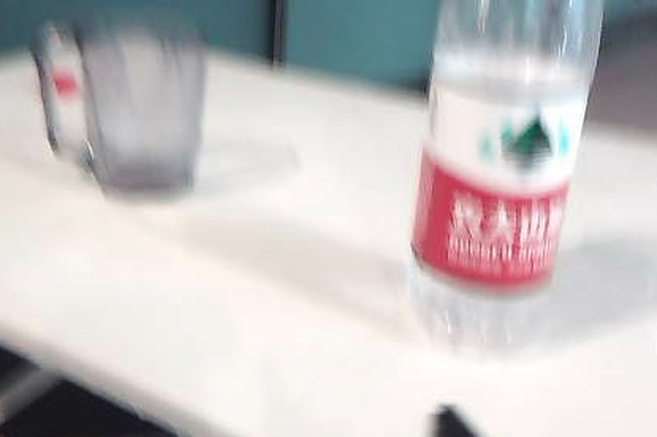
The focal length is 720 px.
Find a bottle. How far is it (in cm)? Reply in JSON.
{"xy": [518, 34], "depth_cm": 27.2}
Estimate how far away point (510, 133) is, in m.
0.282
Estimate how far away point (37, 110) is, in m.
0.608
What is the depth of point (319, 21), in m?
2.237
